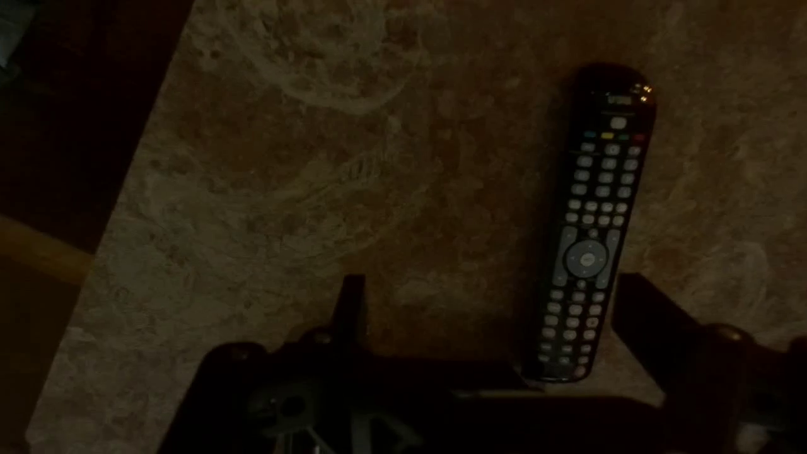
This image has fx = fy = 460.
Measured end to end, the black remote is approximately 20.0cm.
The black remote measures 4.3cm across.
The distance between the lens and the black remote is 25.2cm.
